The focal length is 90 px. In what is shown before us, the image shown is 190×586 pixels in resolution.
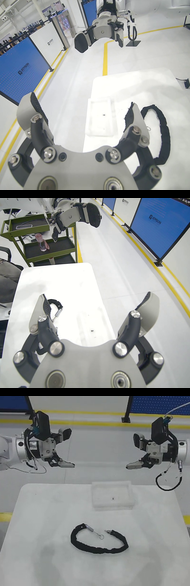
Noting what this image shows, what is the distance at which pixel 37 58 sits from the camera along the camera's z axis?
7.054ft

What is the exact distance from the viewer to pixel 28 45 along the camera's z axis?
189.3cm

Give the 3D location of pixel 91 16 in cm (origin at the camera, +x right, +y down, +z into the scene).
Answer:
(-14.8, -383.3, 411.5)

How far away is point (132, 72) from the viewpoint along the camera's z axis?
0.774 m

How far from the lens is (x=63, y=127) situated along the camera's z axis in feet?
4.152

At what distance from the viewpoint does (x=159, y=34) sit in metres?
2.352

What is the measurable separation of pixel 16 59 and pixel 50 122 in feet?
5.256

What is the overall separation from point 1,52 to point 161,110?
249.3cm

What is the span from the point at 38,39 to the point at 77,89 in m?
1.996

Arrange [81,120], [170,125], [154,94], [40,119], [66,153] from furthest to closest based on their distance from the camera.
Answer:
[81,120] > [154,94] > [170,125] > [40,119] > [66,153]

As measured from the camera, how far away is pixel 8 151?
3.845ft

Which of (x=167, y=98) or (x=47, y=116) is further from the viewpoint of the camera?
(x=47, y=116)

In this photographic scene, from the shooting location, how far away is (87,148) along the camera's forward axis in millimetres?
478

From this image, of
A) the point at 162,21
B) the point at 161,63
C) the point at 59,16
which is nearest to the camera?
the point at 161,63

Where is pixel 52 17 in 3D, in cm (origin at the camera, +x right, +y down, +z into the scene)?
(-152.4, -282.3, 281.8)

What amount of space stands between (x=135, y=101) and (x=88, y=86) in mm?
1207

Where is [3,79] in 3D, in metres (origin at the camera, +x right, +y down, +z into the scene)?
(-1.740, -0.298, 1.348)

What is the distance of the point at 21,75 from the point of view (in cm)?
171.9

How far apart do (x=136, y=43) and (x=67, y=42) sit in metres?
2.816

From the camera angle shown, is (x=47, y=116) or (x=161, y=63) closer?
(x=47, y=116)

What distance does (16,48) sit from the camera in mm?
1615

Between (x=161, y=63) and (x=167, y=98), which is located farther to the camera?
(x=161, y=63)

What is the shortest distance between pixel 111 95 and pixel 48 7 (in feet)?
19.452
